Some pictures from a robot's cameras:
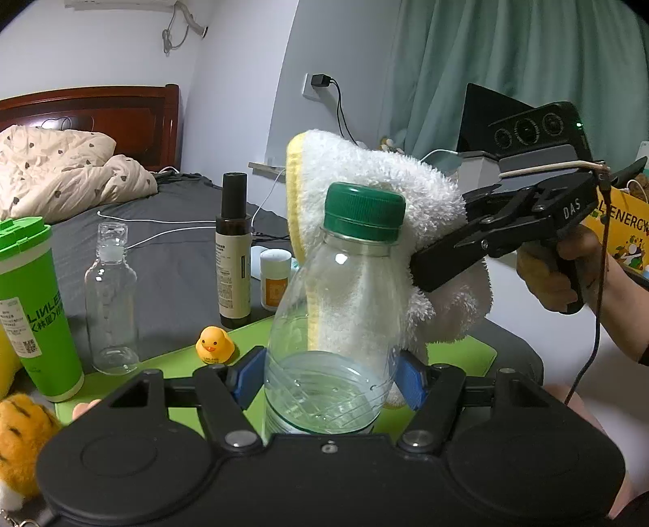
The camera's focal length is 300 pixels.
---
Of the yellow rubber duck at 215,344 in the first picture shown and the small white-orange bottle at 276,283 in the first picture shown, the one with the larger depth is the small white-orange bottle.
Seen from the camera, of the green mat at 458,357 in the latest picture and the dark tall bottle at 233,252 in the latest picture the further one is the green mat.
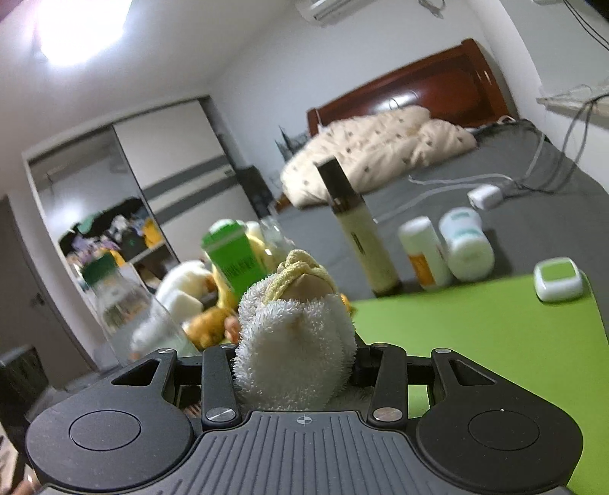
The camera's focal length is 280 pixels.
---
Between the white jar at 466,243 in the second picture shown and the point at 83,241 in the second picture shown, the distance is 2.734m.
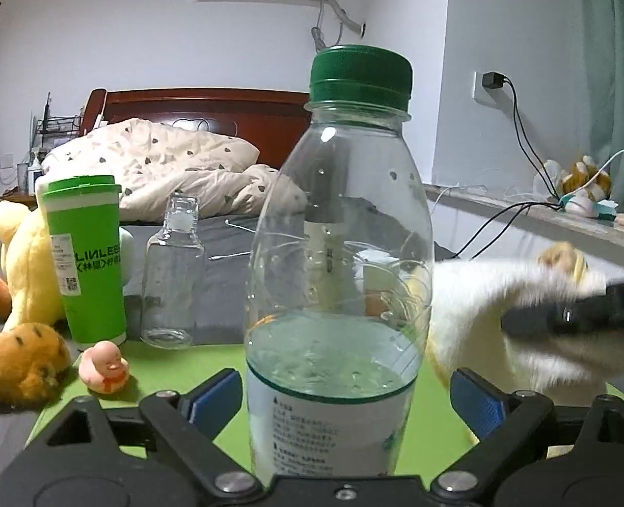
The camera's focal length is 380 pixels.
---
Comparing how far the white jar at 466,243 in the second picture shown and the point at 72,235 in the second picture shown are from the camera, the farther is the point at 72,235 in the second picture shown.
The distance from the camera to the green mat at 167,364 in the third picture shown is 0.344m.
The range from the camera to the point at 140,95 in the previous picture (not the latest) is 1.989m.
